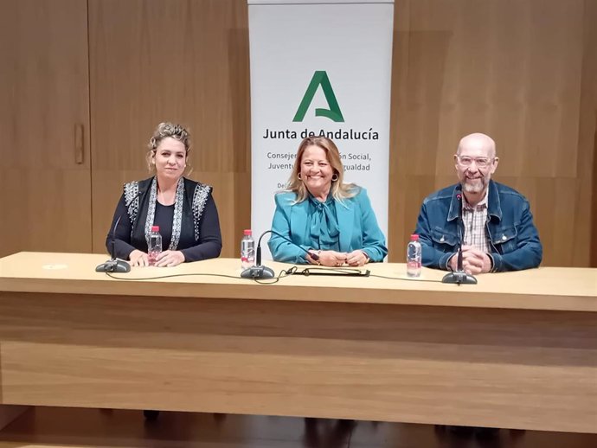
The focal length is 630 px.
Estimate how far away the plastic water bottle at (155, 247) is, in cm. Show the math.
Opposite edges: (155, 225), (155, 265)
Physical size: about 18.2 cm
Size in pixels = 265 - 225 = 40 px
Distance from the camera = focal length * physical size / size in pixels = 630 * 18.2 / 40 = 286.6 cm
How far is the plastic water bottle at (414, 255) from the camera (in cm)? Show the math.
Opposite edges: (414, 233), (414, 278)
Physical size: about 18.2 cm
Size in pixels = 278 - 233 = 45 px
Distance from the camera = focal length * physical size / size in pixels = 630 * 18.2 / 45 = 254.8 cm
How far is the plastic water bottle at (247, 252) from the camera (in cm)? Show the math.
Opposite edges: (247, 229), (247, 268)
Physical size: about 17.0 cm
Size in pixels = 268 - 229 = 39 px
Distance from the camera = focal length * physical size / size in pixels = 630 * 17.0 / 39 = 274.6 cm
